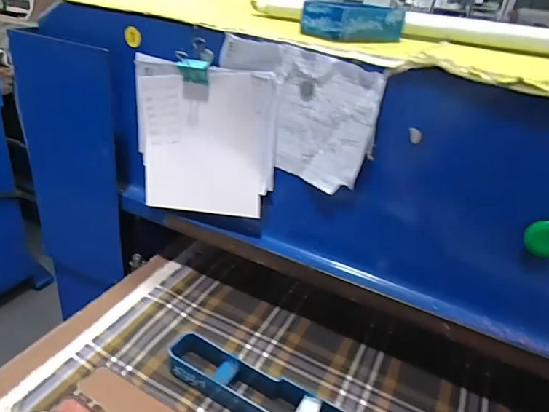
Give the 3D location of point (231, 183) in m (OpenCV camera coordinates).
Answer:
(-0.061, -0.030, 0.598)

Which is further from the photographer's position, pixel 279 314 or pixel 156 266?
pixel 156 266

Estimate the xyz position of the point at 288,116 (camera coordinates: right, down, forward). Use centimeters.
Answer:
(1.6, -10.9, 54.0)

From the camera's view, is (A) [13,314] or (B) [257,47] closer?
(B) [257,47]

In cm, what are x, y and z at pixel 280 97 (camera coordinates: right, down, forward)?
(0.6, -13.0, 53.4)

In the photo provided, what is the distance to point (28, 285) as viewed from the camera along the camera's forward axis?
1.925 meters

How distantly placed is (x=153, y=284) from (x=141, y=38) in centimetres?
35.7

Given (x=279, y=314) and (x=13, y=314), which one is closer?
(x=279, y=314)

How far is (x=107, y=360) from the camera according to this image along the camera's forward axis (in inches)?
20.48

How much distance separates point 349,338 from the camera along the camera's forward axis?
61.5 cm

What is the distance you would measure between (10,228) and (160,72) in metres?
1.490

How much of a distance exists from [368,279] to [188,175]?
0.289 metres

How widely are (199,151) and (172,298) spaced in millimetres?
223

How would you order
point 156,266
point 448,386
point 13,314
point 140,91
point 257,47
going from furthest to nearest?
point 13,314 → point 156,266 → point 140,91 → point 448,386 → point 257,47

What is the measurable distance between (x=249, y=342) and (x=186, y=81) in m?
0.362

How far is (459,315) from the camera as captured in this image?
532 millimetres

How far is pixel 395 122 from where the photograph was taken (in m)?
0.893

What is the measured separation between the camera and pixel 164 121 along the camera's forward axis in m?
0.614

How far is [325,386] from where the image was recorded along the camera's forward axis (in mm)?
529

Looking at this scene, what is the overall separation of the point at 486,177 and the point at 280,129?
563 mm

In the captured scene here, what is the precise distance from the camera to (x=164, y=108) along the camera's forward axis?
1.998ft

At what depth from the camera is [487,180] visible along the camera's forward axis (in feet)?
3.033

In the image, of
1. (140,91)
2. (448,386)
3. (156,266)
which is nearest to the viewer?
(448,386)
